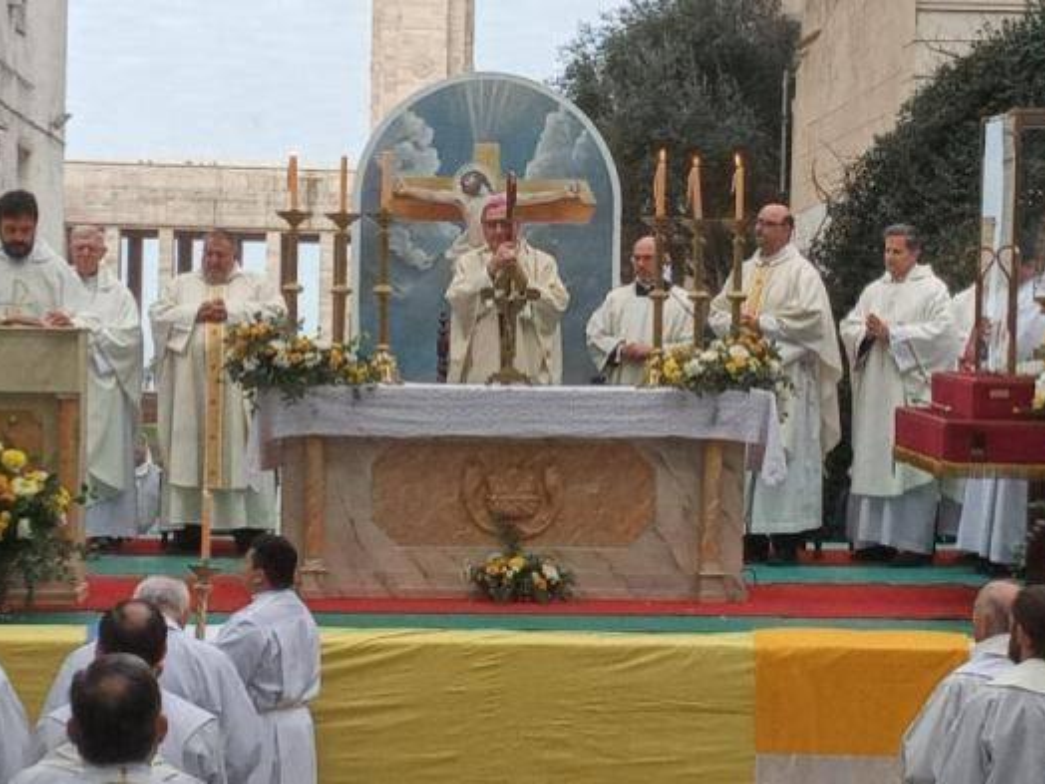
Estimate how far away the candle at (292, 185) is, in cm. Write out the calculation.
Edges: (292, 153), (293, 211)
Physical span ≈ 25.6 cm
Span in the image = √((293 − 292)² + (211 − 153)²) = 58 px
Focal length ≈ 2230 px
Depth = focal length × physical span / span in the image = 2230 × 25.6 / 58 = 984.3 cm
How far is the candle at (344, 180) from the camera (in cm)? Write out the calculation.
Edges: (344, 155), (344, 212)
Physical span ≈ 26.9 cm
Span in the image = 212 − 155 = 57 px
Depth = focal length × physical span / span in the image = 2230 × 26.9 / 57 = 1052.4 cm
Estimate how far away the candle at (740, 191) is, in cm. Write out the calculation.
Edges: (739, 152), (739, 221)
Physical span ≈ 31.2 cm
Span in the image = 221 − 152 = 69 px
Depth = focal length × physical span / span in the image = 2230 × 31.2 / 69 = 1008.3 cm
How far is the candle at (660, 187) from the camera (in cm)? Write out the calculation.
Edges: (660, 147), (659, 219)
Physical span ≈ 33.4 cm
Span in the image = √((660 − 659)² + (219 − 147)²) = 72 px
Depth = focal length × physical span / span in the image = 2230 × 33.4 / 72 = 1034.5 cm
